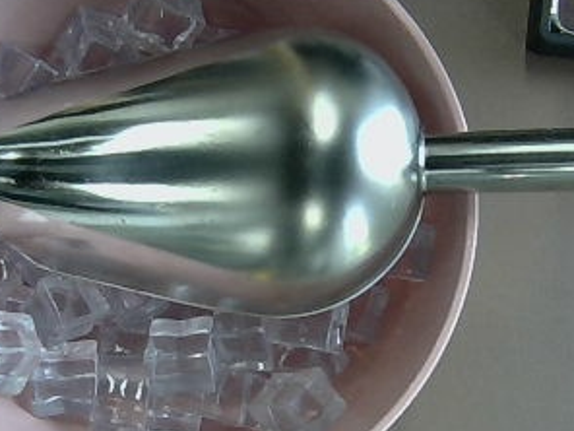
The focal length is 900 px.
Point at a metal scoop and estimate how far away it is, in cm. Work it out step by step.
Location: (253, 181)
Edge pixels: (334, 38), (393, 263)
Size in pixels = √((393 − 334)² + (263 − 38)²) = 233 px
Actual size ≈ 7.3 cm
Depth = focal length × actual size ÷ size in pixels = 900 × 7.3 ÷ 233 = 28.2 cm
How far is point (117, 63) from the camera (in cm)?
32.4
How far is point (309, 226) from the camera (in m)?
0.274
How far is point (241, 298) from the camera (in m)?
0.294
